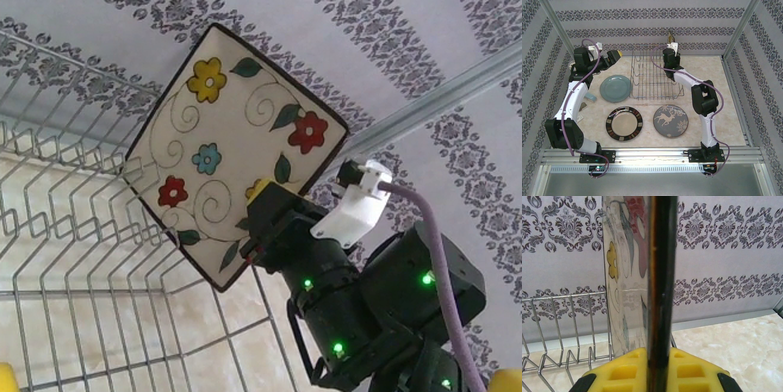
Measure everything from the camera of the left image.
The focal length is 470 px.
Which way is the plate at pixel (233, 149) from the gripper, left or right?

Left

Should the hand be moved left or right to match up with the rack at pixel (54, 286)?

Left

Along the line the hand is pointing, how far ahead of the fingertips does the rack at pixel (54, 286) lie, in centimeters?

31.3 cm

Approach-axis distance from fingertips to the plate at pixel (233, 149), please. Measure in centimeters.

40.6 cm

